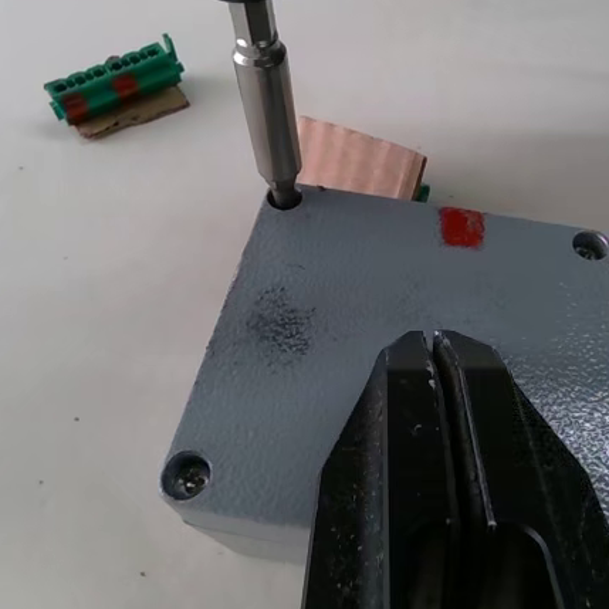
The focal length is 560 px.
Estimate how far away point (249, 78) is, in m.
0.099
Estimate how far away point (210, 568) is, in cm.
13.8
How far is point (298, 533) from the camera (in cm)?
9.2
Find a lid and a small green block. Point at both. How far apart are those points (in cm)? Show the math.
Lid: at (405, 322), depth ≈ 10.6 cm
Small green block: at (115, 84), depth ≈ 20.4 cm
Gap in the image plane ≈ 13.2 cm
Depth gap = 20.4 - 10.6 = 9.8 cm
Total distance = √(gap in the image plane² + depth gap²) = √(13.2² + 9.8²) = 16.4 cm
